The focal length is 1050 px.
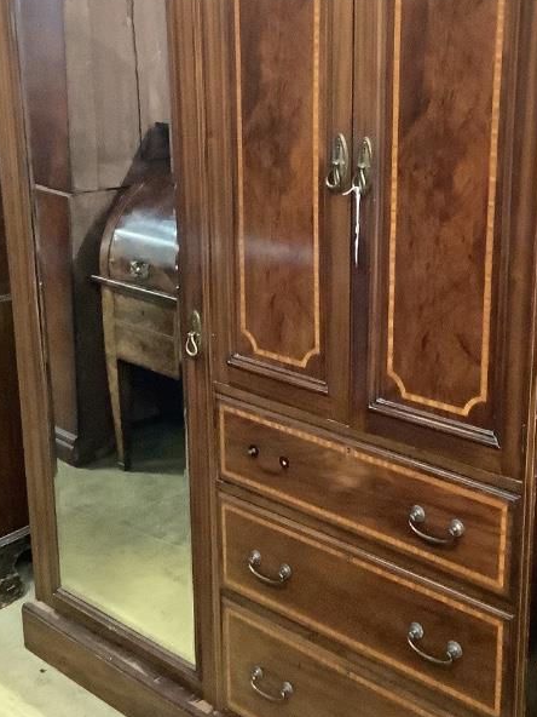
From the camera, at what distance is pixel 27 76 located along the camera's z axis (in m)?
2.02

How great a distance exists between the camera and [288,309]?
5.49 ft

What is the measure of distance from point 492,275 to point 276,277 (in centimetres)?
41

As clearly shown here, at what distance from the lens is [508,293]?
138 centimetres

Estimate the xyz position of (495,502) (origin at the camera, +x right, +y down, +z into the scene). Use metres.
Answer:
(0.32, 0.20, 1.47)

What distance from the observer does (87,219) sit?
2.09 metres

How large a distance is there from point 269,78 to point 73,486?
1.10 meters

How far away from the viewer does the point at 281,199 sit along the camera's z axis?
5.32 ft

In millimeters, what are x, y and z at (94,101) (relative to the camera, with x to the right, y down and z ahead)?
(-329, -489, 1993)

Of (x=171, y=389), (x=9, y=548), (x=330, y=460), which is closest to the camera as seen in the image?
(x=330, y=460)

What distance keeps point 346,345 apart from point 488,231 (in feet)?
1.04

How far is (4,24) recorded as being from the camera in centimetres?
200

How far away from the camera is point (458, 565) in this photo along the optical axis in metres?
1.54

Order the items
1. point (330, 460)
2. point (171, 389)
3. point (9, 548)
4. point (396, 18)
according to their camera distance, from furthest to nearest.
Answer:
point (9, 548)
point (171, 389)
point (330, 460)
point (396, 18)

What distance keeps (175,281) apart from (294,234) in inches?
14.8

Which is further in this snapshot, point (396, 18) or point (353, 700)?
point (353, 700)

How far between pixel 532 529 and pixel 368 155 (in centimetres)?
57

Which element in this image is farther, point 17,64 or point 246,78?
point 17,64

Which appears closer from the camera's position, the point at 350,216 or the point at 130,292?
the point at 350,216

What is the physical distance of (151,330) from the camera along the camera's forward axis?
2.05 m

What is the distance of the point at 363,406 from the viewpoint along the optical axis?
161cm

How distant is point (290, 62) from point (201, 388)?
2.02 feet

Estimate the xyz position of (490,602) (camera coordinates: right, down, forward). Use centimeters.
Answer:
(32, 35, 152)
